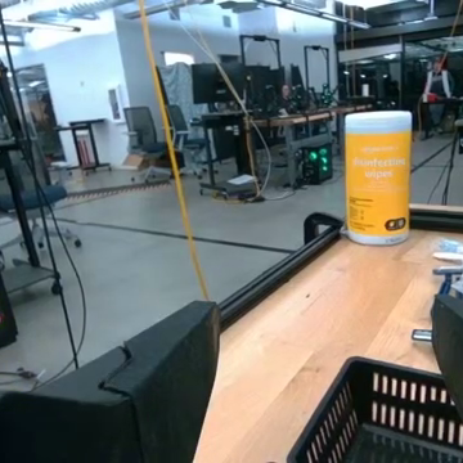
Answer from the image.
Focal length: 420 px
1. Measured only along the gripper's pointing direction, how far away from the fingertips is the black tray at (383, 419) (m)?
0.149 m
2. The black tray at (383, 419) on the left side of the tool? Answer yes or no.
No
